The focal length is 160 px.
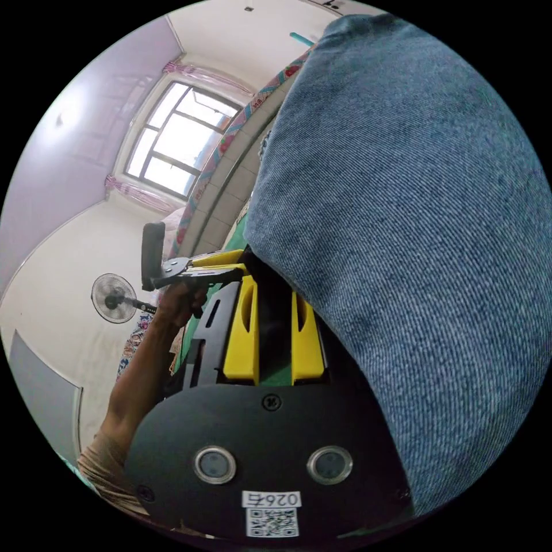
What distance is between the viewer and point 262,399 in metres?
0.045

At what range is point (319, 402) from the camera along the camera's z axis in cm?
4.4

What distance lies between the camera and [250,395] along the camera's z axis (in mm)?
46

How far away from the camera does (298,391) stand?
4.8cm

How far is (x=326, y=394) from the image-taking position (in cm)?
4.6

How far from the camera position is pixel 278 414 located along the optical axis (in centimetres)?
4.1
